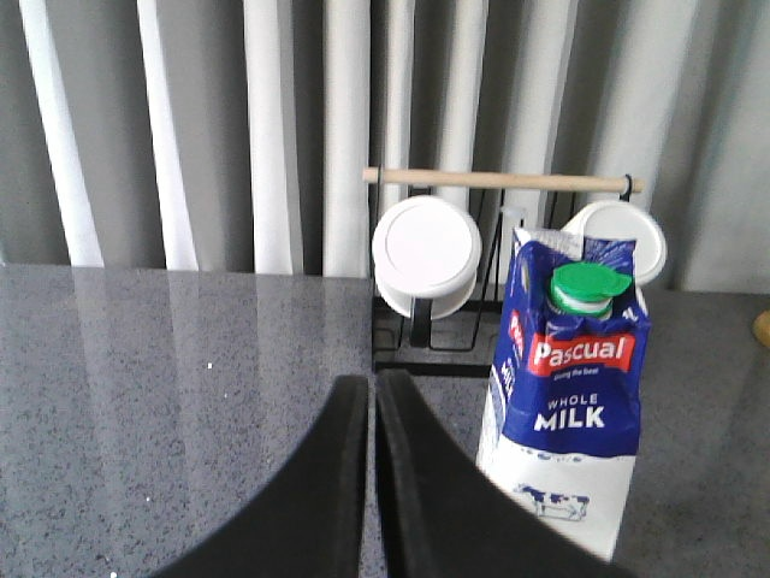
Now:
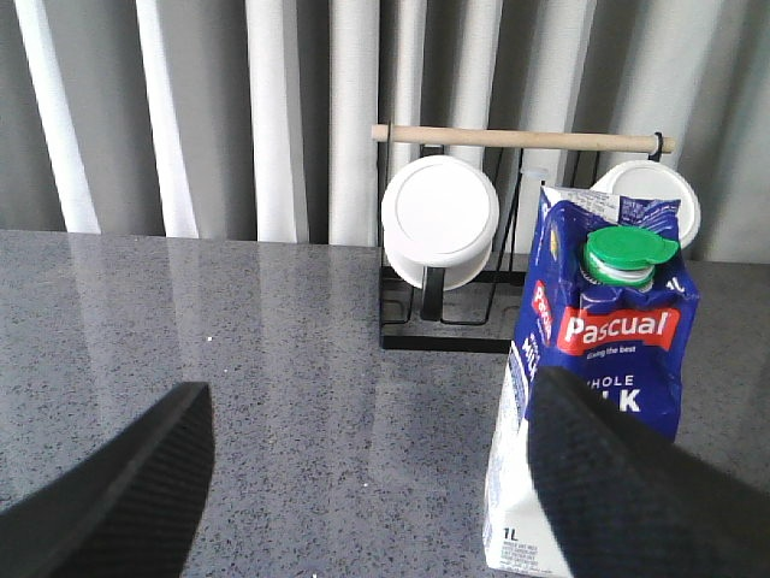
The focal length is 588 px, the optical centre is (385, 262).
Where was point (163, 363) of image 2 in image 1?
[165, 388]
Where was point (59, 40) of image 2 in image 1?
[71, 85]
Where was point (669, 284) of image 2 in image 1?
[625, 314]
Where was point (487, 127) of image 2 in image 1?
[471, 167]
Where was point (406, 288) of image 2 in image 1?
[396, 317]
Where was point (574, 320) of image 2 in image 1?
[541, 345]
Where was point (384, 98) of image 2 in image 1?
[375, 139]
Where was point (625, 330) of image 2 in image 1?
[587, 354]
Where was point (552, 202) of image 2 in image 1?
[522, 242]
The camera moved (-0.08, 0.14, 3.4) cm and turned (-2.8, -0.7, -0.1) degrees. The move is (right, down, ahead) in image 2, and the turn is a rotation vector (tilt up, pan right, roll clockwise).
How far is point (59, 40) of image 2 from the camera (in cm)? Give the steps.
In image 1: (71, 85)
Lens distortion: small
Corrected for the turn = (71, 85) rotated by (2.8, 0.7, 0.1) degrees = (76, 54)
Shift in x = 76 - 59 = 17 px
Pixels from centre = 76 - 385 = -309 px
Depth = (focal length · move right - pixels from centre · move ahead) / shift = (588 · (-0.08) - (-309) · 3.4) / 17 = (-47.04 - (-1050.6)) / 17 = 1003.56 / 17 = 59.0 cm
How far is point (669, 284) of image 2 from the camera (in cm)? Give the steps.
In image 1: (625, 314)
Lens distortion: small
Corrected for the turn = (625, 314) rotated by (2.8, 0.7, 0.1) degrees = (633, 286)
Shift in x = 633 - 669 = -36 px
Pixels from centre = 633 - 385 = 248 px
Depth = (focal length · move right - pixels from centre · move ahead) / shift = (588 · (-0.08) - 248 · 3.4) / (-36) = (-47.04 - 843.2) / (-36) = -890.24 / (-36) = 24.7 cm
